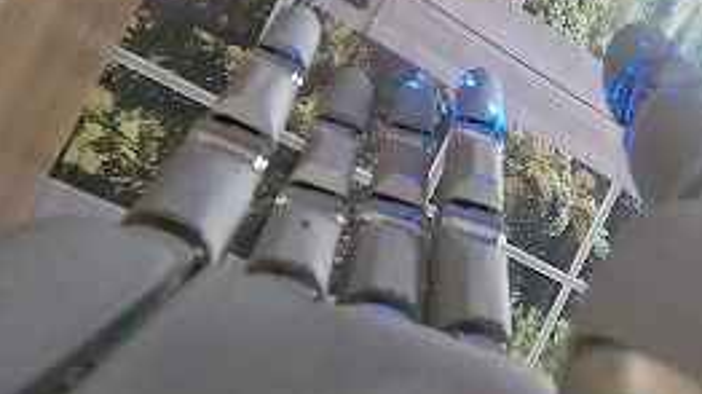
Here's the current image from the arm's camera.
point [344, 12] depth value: 0.57 metres.
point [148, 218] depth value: 0.10 metres.
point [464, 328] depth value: 0.11 metres.
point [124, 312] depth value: 0.07 metres.
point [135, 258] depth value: 0.08 metres.
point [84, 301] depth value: 0.07 metres.
